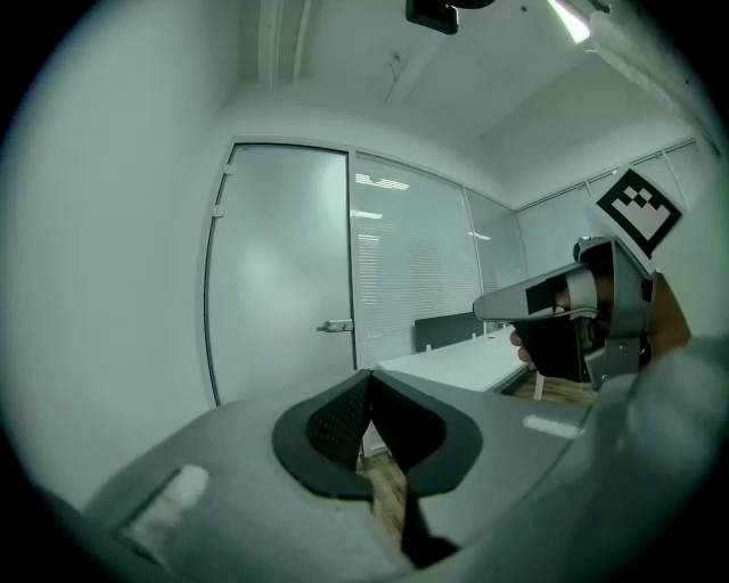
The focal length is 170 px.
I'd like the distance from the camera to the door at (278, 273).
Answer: 90.5cm
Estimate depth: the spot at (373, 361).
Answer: 103.3cm
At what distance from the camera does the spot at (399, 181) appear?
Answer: 128.9cm
